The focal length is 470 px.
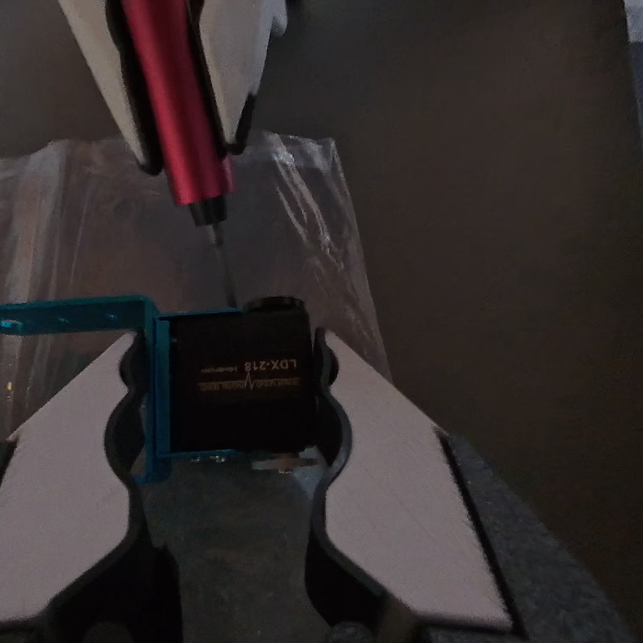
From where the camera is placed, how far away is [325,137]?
0.22 meters

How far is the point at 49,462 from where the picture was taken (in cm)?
7.5

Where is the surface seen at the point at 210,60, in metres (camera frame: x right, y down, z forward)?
(-0.030, -0.066, 0.126)

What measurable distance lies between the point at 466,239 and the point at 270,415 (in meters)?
0.12

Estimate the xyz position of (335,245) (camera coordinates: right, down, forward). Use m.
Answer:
(0.003, -0.029, 0.195)

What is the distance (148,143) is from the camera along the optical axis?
0.14 m

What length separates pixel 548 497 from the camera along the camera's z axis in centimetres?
16.2

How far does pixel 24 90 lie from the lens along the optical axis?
215 mm

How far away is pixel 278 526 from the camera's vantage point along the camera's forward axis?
0.478 ft

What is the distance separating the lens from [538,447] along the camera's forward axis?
0.17m

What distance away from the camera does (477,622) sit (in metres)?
0.06

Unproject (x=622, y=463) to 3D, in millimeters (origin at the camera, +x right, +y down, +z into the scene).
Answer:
(95, 48, 170)

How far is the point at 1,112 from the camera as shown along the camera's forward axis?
0.683 feet
